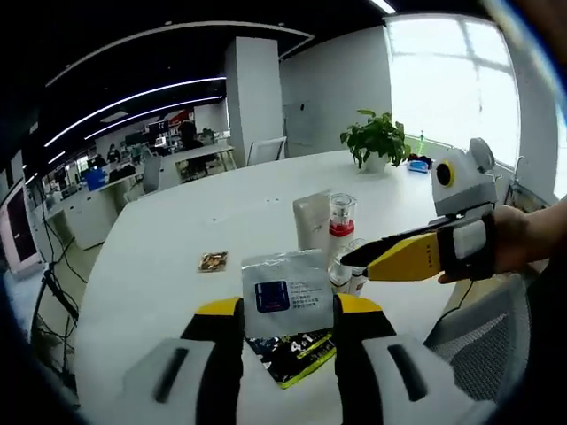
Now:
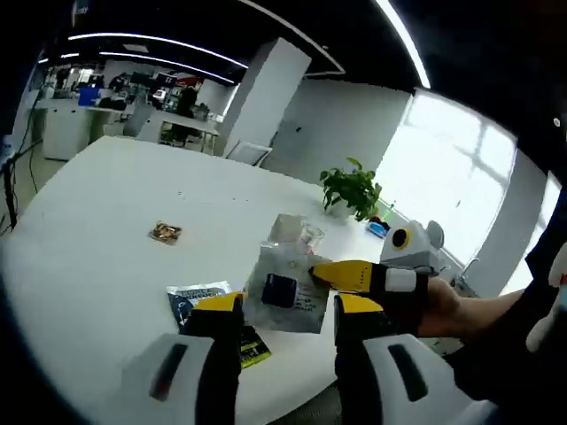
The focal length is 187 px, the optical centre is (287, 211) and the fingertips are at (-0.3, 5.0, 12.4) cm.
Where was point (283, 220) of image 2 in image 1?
[306, 204]
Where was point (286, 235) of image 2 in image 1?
[312, 218]
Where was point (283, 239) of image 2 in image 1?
[310, 225]
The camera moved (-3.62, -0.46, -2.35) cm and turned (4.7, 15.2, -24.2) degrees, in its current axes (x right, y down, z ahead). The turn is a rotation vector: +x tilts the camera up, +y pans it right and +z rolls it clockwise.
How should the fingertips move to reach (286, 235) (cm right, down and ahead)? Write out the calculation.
In image 1: (312, 218)
Lens distortion: small
Without the rotation = (312, 218) rotated by (-4.7, -15.2, 24.2) degrees = (255, 232)
Shift in x = 255 − 286 = -31 px
Pixels from centre = 255 − 287 = -32 px
Depth = (focal length × move right − pixels from centre × move ahead) ÷ shift = (187 × (-3.62) − (-32) × (-2.35)) ÷ (-31) = (-676.94 − 75.2) ÷ (-31) = -752.14 ÷ (-31) = 24.3 cm
Right of the camera = (x − centre x) × depth ÷ focal length = (286 − 287) × 24.3 ÷ 187 = -0.1 cm
Down from the camera = (y − centre y) × depth ÷ focal length = (235 − 211) × 24.3 ÷ 187 = 3.1 cm
From the fingertips = (right, down, depth) − fingertips = (-0.1, 3.1, 24.3) − (-0.3, 5.0, 12.4) = (0.2, -1.9, 11.9) cm
Between the fingers? no
